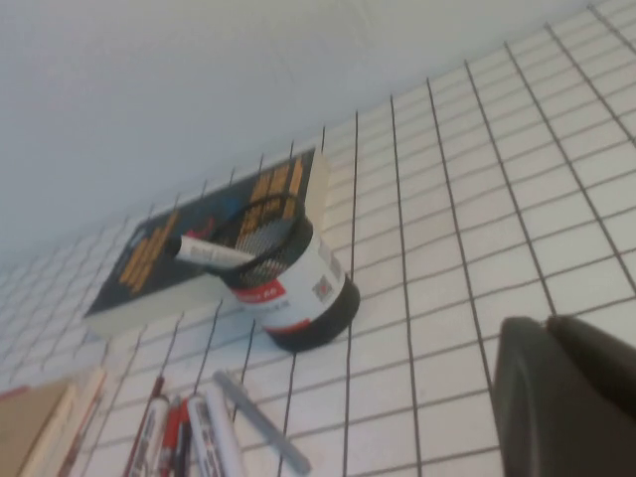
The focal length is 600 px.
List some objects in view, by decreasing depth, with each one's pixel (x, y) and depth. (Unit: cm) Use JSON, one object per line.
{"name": "brown notebook", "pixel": [24, 415], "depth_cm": 55.2}
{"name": "white marker", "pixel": [153, 427], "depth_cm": 47.1}
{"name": "gray pen", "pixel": [234, 391], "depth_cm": 46.3}
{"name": "red pen", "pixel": [168, 448], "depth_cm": 44.9}
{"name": "black mesh pen holder", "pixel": [298, 291], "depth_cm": 43.6}
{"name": "white marker", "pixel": [203, 434], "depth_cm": 43.5}
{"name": "black pen", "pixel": [182, 457], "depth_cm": 43.5}
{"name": "white marker", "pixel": [186, 248], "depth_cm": 41.6}
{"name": "white marker", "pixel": [228, 445], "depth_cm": 41.4}

